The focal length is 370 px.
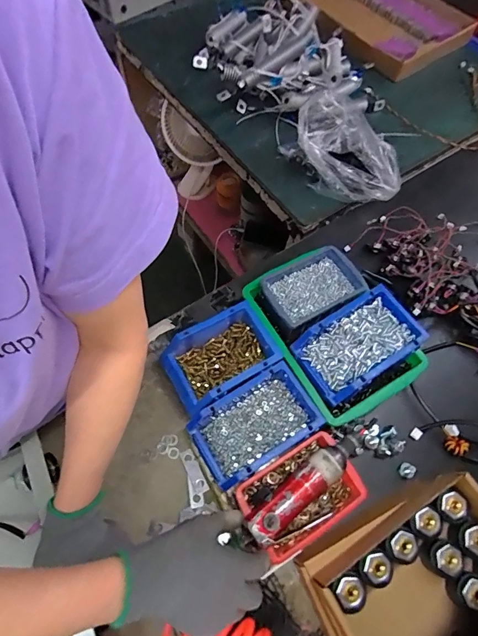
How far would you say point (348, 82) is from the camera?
34.41 inches

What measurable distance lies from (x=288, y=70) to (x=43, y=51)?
0.75m

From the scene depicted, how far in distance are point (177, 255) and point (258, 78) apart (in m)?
0.77

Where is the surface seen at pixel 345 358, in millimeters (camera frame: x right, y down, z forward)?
(143, 55, 503)

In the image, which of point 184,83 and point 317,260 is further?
point 184,83

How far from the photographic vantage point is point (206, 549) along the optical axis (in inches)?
14.15

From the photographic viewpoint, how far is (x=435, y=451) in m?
0.56

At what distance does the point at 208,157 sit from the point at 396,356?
2.662 feet

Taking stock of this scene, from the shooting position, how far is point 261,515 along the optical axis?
1.400 ft

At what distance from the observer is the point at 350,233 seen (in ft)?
2.31

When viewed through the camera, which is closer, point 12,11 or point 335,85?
point 12,11

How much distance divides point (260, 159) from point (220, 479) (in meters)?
0.62

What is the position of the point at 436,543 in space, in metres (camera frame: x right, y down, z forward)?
(0.229, 0.262, 0.433)

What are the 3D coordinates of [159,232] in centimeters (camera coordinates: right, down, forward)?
(-6.3, -6.8, 29.7)

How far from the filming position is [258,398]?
0.53 metres

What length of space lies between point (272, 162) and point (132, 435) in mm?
588

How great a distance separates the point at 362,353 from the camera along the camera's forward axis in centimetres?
50.5

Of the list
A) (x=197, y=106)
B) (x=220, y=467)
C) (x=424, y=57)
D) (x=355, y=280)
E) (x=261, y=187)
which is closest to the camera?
(x=220, y=467)

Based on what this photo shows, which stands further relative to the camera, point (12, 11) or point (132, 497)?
point (132, 497)

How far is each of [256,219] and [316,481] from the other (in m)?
0.80

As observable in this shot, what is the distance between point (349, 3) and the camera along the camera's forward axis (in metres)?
1.08

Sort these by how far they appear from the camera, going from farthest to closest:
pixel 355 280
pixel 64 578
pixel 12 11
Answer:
pixel 355 280 → pixel 64 578 → pixel 12 11

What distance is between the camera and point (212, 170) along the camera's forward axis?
117.1 cm
